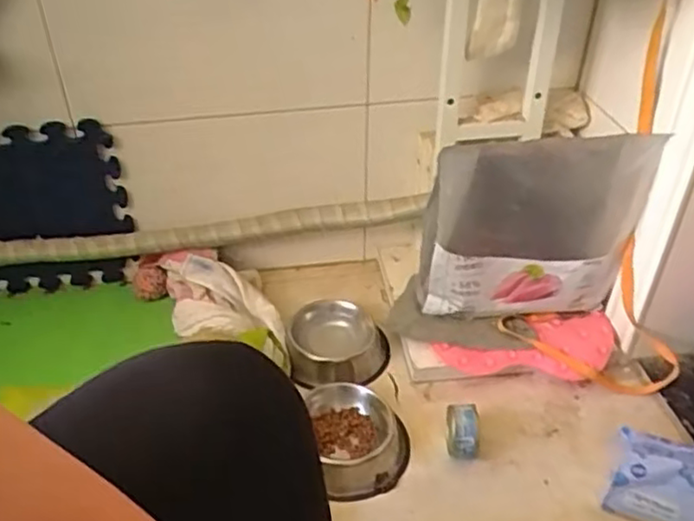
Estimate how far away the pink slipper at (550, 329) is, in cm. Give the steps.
Edges: (438, 357), (616, 344)
Actual size across the line of sight ≈ 26.4 cm
Apparent size = √((616 − 438)² + (357 − 344)²) = 178 px
Focal length ≈ 670 px
Distance from the camera = focal length × actual size ÷ apparent size = 670 × 26.4 ÷ 178 = 99.4 cm
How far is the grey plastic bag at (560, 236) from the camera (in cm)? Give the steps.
Edges: (424, 214), (643, 214)
Actual size across the line of sight ≈ 30.5 cm
Apparent size = 643 − 424 = 219 px
Distance from the camera = focal length × actual size ÷ apparent size = 670 × 30.5 ÷ 219 = 93.3 cm
